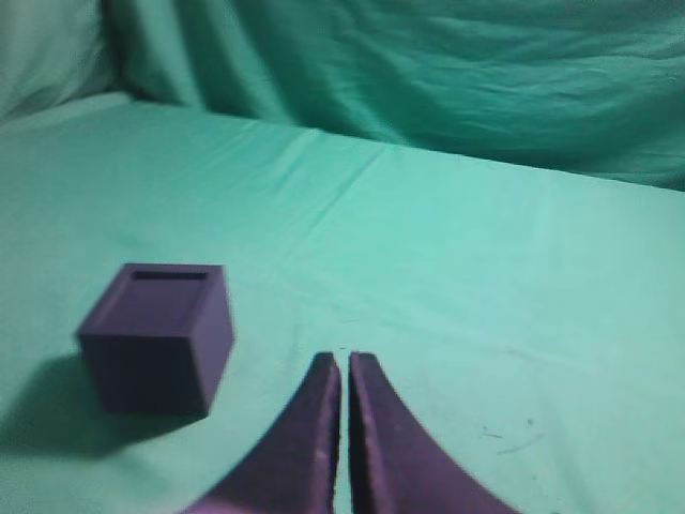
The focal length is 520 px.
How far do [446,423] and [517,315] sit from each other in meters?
0.138

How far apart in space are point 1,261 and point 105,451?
1.000ft

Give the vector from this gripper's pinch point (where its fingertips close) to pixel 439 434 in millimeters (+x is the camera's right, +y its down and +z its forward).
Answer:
(66, 110, 242)

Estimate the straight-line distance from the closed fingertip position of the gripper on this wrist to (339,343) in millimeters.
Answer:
325

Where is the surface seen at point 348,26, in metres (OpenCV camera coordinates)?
(0.005, -0.305, 0.761)

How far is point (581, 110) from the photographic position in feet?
2.230

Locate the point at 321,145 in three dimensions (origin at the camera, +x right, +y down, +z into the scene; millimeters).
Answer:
(-35, -138, 783)

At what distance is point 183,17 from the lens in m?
0.866

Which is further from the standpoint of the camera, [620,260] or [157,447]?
[620,260]

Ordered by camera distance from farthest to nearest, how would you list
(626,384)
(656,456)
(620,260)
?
(620,260)
(626,384)
(656,456)

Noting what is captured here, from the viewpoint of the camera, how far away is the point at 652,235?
22.14 inches

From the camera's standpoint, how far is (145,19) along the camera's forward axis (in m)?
0.864

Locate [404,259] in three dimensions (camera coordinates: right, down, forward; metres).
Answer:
(0.061, 0.023, 0.537)

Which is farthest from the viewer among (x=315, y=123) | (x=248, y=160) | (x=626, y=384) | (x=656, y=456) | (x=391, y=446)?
(x=315, y=123)

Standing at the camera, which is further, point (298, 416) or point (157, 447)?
point (157, 447)

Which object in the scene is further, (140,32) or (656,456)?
(140,32)

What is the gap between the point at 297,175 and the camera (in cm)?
70.7

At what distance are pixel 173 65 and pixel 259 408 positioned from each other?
70.8cm

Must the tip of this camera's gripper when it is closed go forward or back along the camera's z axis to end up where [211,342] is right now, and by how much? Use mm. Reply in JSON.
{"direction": "forward", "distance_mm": 255}

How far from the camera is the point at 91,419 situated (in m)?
0.378

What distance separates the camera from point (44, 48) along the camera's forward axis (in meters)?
0.848

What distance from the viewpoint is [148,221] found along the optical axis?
2.027 feet

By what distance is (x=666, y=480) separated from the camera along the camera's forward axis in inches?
13.07

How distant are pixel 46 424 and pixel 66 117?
685mm

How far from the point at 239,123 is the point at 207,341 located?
567 millimetres

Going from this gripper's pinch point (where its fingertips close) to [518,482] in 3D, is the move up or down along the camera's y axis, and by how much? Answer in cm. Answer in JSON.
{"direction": "down", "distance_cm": 12.9}

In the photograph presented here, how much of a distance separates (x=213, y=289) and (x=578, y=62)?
53.5cm
